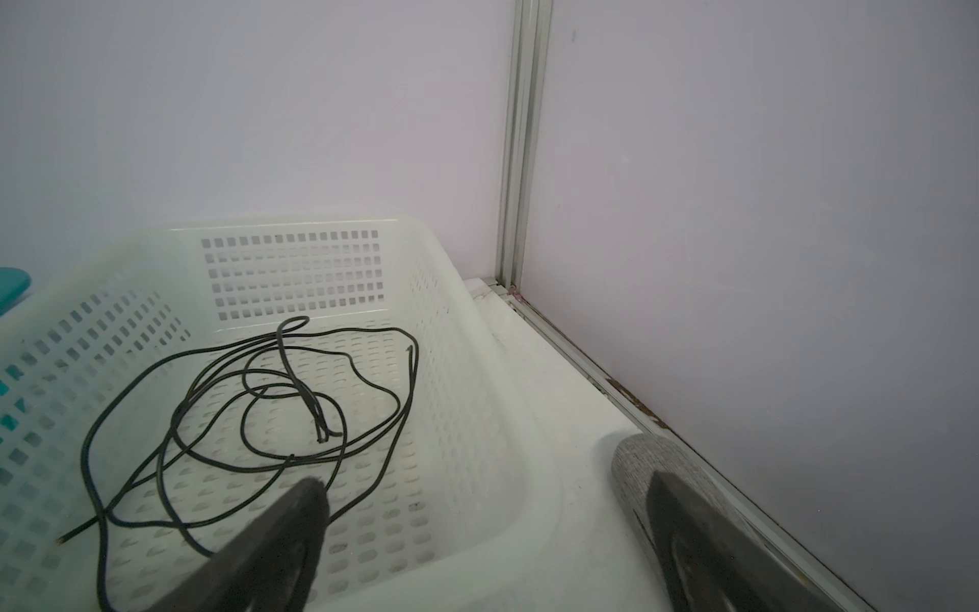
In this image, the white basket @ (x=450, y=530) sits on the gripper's left.
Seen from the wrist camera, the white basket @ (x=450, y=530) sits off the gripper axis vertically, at 12.5 cm down.
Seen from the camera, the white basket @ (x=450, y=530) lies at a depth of 20.9 cm.
